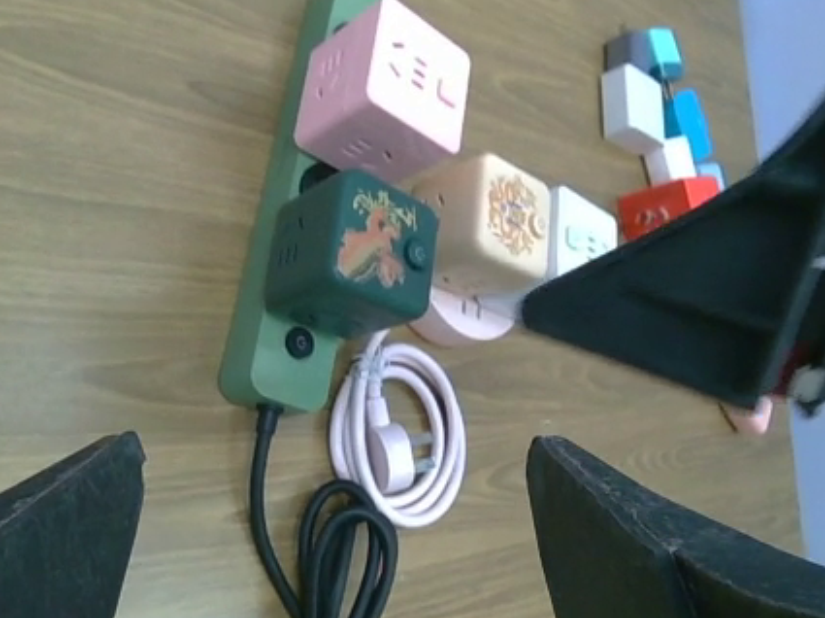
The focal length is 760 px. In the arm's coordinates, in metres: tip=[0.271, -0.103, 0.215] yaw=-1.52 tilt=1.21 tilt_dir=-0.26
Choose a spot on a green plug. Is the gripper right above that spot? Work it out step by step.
Green plug: pixel (356, 245)
Spot straight below the gripper: (30, 493)
Offset right in the picture ≈ 0.095 m
Offset up in the picture ≈ 0.100 m
Picture right, in the arm's axes = (cos(yaw), sin(yaw)) = (cos(-1.52), sin(-1.52)) = (0.051, -0.999)
Picture up, in the arm's axes = (-sin(yaw), cos(yaw)) = (0.999, 0.051)
Move = offset right * picture right + offset up * picture up = 0.095 * (0.051, -0.999) + 0.100 * (0.999, 0.051) = (0.105, -0.090) m
New position = tip + move = (0.271, -0.103) + (0.105, -0.090) = (0.376, -0.193) m
Length of the move = sqrt(0.105^2 + (-0.090)^2) = 0.138 m
Lined up (within 0.02 m)? 0.138 >= 0.02, so no
